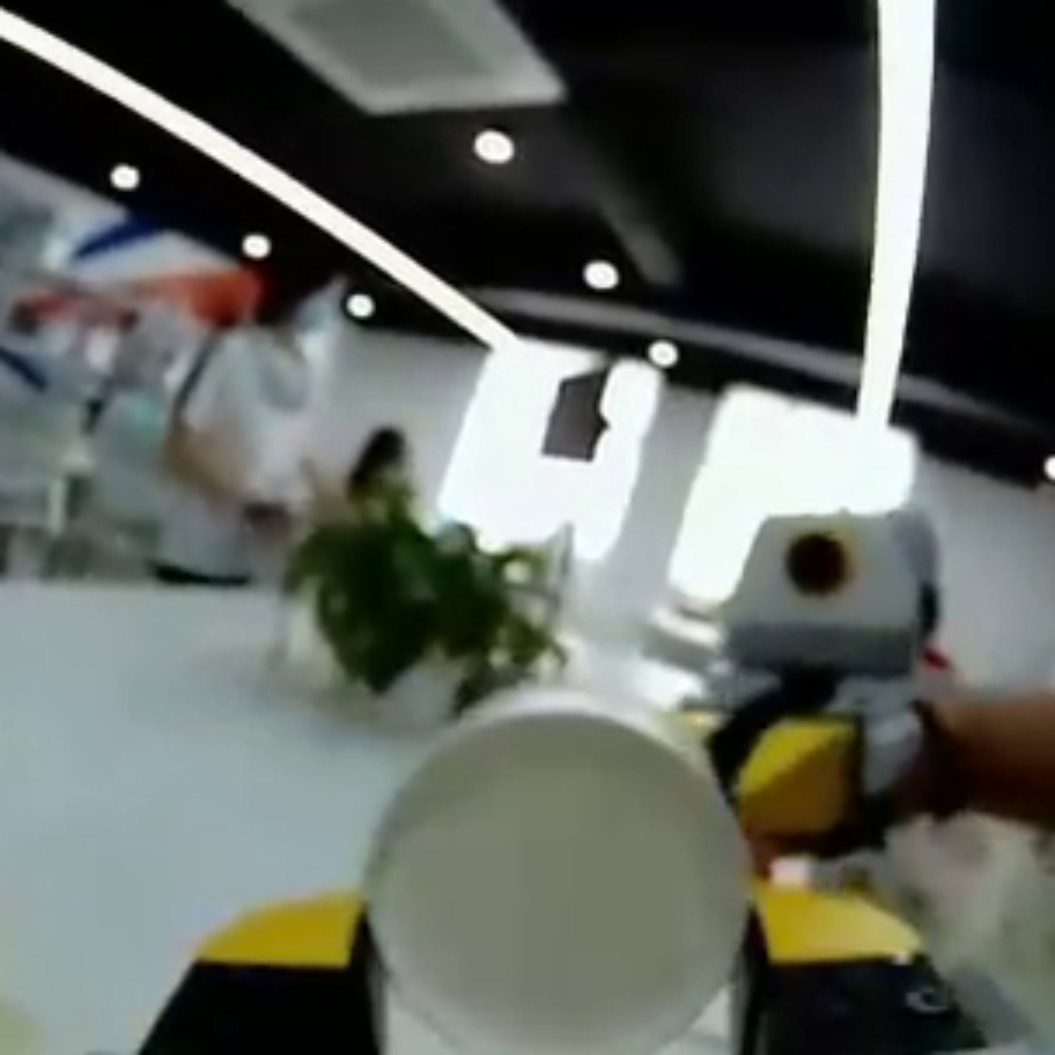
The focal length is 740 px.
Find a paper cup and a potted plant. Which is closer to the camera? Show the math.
Paper cup: at (556, 890), depth ≈ 9.1 cm
Potted plant: at (404, 598), depth ≈ 86.5 cm
Depths: 9.1 < 86.5
Answer: paper cup
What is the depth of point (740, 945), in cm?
8.9
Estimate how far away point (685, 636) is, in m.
3.586
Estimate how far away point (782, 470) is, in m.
5.361
